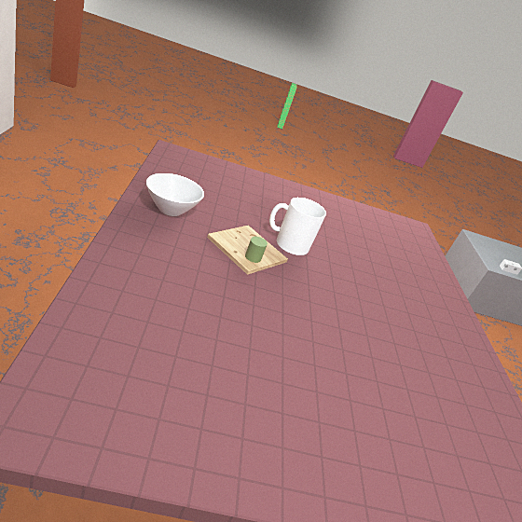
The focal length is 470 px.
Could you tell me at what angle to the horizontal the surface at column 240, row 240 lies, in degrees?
0

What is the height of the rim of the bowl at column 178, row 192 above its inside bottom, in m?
0.05

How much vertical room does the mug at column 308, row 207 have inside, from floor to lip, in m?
0.09

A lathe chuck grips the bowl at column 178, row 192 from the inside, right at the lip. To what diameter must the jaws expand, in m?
0.11

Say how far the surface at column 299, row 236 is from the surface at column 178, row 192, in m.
0.27

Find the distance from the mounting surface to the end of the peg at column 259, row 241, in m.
0.04

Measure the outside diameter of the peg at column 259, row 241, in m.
0.03

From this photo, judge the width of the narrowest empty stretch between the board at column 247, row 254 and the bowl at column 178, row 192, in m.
0.06

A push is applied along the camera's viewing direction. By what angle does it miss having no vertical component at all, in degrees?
32

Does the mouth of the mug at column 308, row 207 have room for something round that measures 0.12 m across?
No.

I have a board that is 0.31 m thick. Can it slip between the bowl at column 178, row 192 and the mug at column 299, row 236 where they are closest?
No.

